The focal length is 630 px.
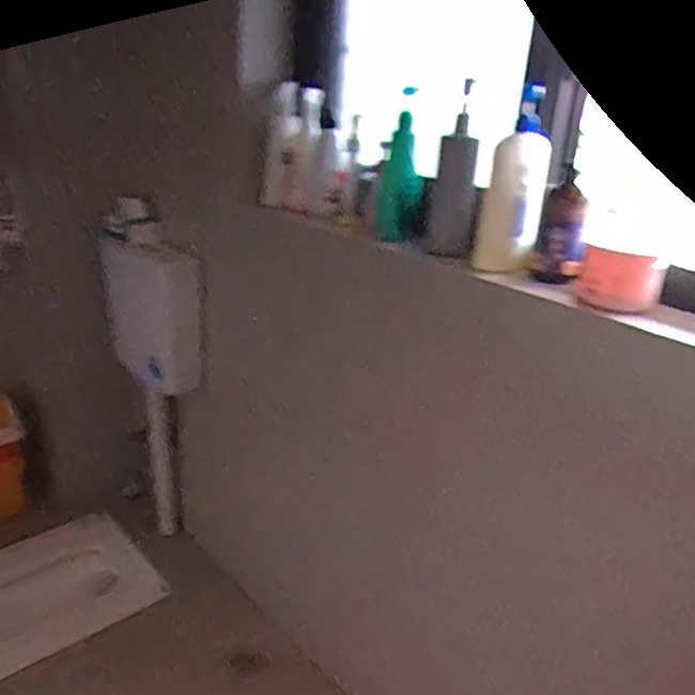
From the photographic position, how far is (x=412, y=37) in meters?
1.041

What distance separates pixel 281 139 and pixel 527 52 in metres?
0.540

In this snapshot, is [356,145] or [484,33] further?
[356,145]

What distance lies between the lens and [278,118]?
1.413m

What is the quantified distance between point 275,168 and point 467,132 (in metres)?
0.464

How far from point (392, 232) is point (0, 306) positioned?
3.163ft

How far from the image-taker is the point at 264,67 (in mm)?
1250

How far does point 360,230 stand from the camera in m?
1.301

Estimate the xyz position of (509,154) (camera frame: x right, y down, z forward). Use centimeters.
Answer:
(24.4, -29.1, 95.3)

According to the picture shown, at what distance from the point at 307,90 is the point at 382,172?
0.924 feet

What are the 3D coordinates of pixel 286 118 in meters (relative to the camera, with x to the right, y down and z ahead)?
(-0.139, -0.519, 1.430)

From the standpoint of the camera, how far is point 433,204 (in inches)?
43.99

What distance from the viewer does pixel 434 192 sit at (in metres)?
1.106

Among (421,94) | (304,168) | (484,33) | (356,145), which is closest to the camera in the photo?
(484,33)

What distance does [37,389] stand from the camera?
0.385 metres

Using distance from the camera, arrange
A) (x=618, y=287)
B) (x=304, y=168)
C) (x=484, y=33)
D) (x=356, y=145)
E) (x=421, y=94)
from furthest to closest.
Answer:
1. (x=304, y=168)
2. (x=356, y=145)
3. (x=421, y=94)
4. (x=484, y=33)
5. (x=618, y=287)

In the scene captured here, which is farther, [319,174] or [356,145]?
[319,174]

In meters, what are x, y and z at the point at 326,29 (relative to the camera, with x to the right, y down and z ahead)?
(-0.043, -0.651, 1.294)

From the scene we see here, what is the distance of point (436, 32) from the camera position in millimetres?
1010

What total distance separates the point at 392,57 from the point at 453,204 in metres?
0.273

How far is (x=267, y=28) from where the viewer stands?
1.186 m

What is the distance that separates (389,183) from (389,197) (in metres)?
0.025

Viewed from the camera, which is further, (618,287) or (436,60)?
(436,60)
